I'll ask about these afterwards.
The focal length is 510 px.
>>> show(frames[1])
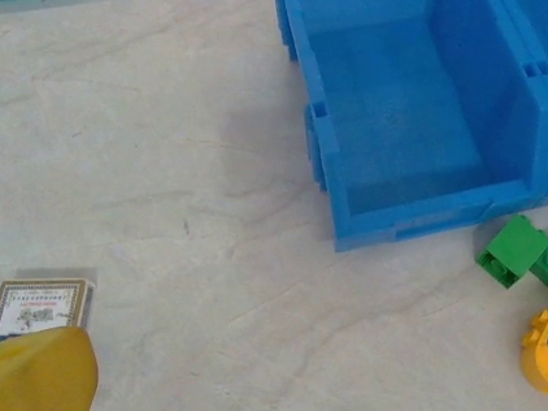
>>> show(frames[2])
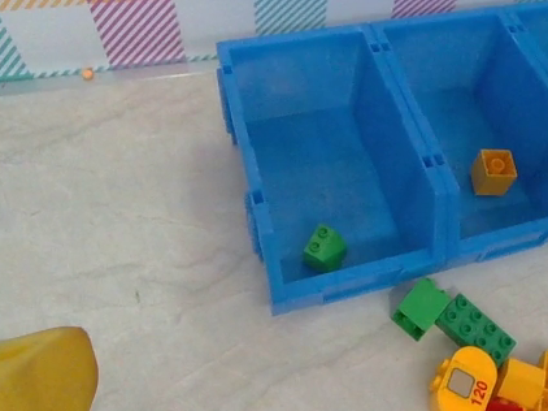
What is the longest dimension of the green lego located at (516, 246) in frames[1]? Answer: 4.8 cm
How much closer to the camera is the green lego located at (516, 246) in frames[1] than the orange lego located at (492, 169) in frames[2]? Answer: 15.8 cm
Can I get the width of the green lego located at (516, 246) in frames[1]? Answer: 3.3 cm
